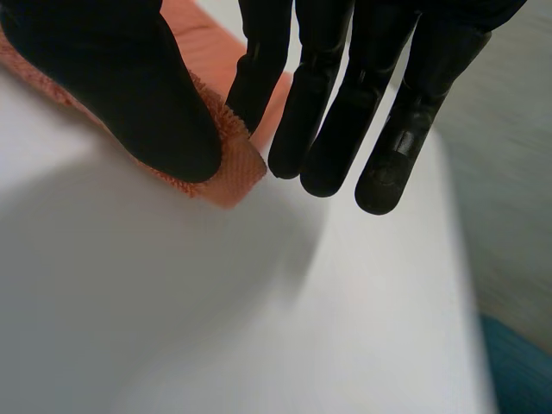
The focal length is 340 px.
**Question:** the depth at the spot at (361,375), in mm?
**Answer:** The camera is 174mm from the spot at (361,375).

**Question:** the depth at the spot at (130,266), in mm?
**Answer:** The camera is 126mm from the spot at (130,266).

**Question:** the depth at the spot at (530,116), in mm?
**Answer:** The camera is 570mm from the spot at (530,116).

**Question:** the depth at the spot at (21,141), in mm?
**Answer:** The camera is 121mm from the spot at (21,141).

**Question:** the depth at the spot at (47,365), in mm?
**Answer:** The camera is 98mm from the spot at (47,365).

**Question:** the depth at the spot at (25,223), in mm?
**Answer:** The camera is 111mm from the spot at (25,223).

